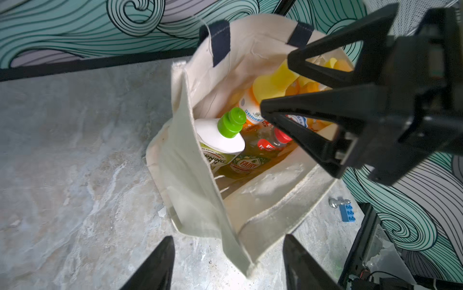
| wrist cam up-down from the gripper's centerline to the orange bottles at column 250, row 105 | 3 centimetres up. |
| the orange bottles at column 250, row 105 left or right of hand | Right. |
| gripper advance to level with the orange bottles at column 250, row 105 | 20 centimetres. |
